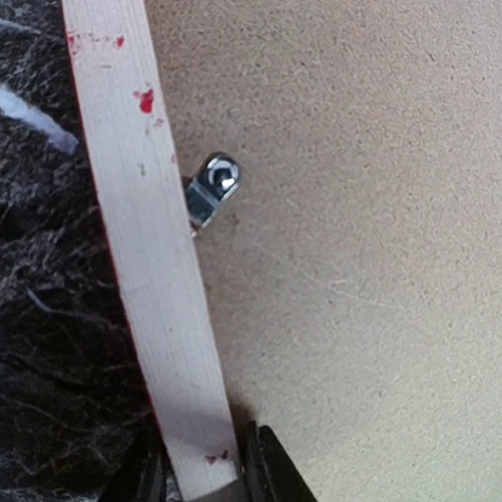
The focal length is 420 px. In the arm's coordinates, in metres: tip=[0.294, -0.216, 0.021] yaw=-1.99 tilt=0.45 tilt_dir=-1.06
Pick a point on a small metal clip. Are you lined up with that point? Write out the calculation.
Small metal clip: at (215, 181)
Where the gripper would land: (205, 445)
Gap right in the picture: about 0.003 m
Gap up in the picture: about 0.064 m
Picture right, in the arm's axes = (cos(yaw), sin(yaw)) = (cos(-1.99), sin(-1.99)) = (-0.407, -0.913)
Picture up, in the arm's axes = (-sin(yaw), cos(yaw)) = (0.913, -0.407)
Move = gap right * picture right + gap up * picture up = 0.003 * (-0.407, -0.913) + 0.064 * (0.913, -0.407) = (0.057, -0.029) m
New position = tip + move = (0.294, -0.216) + (0.057, -0.029) = (0.351, -0.245) m
Length of the move = sqrt(0.057^2 + (-0.029)^2) = 0.064 m
Lined up (within 0.02 m)? 0.064 >= 0.02, so no
